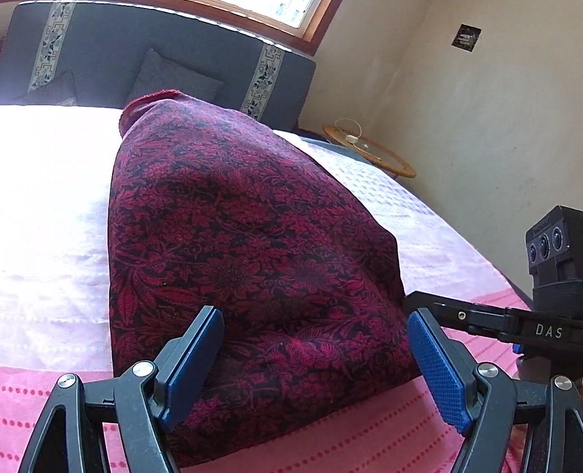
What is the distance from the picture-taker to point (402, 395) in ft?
0.604

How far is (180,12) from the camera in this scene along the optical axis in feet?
3.136

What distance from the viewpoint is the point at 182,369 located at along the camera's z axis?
76mm

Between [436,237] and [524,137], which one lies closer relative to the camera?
[436,237]

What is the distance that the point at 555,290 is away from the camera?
145mm

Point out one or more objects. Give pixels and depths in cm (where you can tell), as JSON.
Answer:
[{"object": "grey headboard", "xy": [125, 55], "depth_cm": 85.6}, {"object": "pink bedspread", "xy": [360, 469], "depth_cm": 12.8}, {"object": "round wooden side table", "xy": [370, 149]}]

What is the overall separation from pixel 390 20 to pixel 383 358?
6.634 ft

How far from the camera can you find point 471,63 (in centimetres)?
126.0

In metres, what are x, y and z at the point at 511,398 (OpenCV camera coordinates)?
(0.056, 0.043, 0.050)

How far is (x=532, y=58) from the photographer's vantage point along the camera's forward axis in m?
0.936

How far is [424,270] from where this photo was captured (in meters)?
0.381

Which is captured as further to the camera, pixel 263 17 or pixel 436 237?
pixel 263 17

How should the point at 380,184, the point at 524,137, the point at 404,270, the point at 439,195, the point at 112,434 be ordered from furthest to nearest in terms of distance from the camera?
the point at 439,195
the point at 524,137
the point at 380,184
the point at 404,270
the point at 112,434

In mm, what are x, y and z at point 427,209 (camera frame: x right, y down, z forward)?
(322, -63, 633)

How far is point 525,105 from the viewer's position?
1.040 metres

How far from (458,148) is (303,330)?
1.672 m

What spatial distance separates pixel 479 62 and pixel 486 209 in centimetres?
90.0

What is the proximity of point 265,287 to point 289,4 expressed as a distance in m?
1.834
